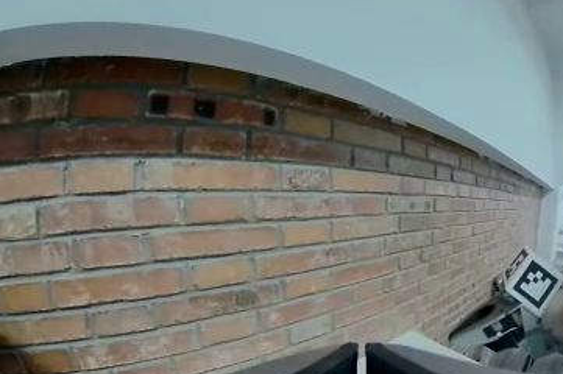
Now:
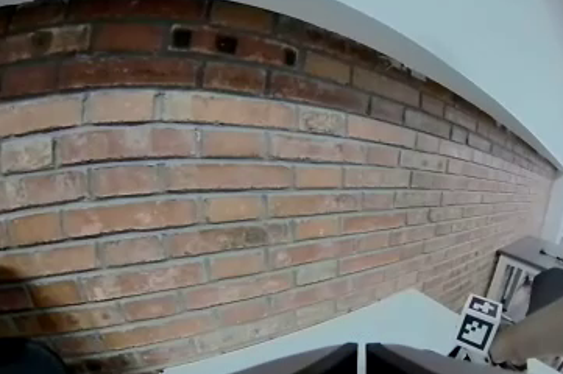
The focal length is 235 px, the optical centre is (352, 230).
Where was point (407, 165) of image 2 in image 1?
[395, 211]
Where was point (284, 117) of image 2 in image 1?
[267, 178]
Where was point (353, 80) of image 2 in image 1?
[334, 133]
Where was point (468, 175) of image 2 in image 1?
[456, 210]
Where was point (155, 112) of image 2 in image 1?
[136, 182]
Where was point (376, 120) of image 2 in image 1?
[360, 170]
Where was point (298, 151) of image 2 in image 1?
[284, 210]
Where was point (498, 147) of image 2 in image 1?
[482, 178]
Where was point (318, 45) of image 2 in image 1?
[297, 102]
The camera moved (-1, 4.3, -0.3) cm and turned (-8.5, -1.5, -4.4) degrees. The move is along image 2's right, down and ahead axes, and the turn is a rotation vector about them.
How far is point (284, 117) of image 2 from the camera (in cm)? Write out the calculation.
In image 1: (267, 178)
Lens distortion: too large to triangulate
Depth by eye ≈ 42.2 cm
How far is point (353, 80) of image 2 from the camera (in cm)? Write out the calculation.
In image 1: (334, 133)
Lens distortion: too large to triangulate
Depth by eye ≈ 47.9 cm
